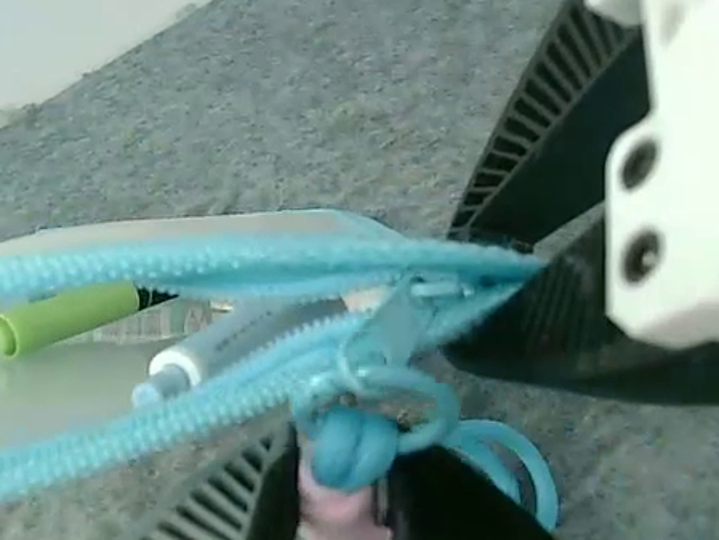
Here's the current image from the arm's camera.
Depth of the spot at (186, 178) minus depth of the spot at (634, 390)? That's about 26 cm.
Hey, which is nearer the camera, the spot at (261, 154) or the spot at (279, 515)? The nearer one is the spot at (279, 515).
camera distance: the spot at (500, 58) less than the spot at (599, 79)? No
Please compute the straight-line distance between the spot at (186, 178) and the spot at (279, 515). Estimated: 27 cm.
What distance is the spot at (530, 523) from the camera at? The depth is 10 cm.
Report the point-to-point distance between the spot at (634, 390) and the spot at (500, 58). roughly 28 cm
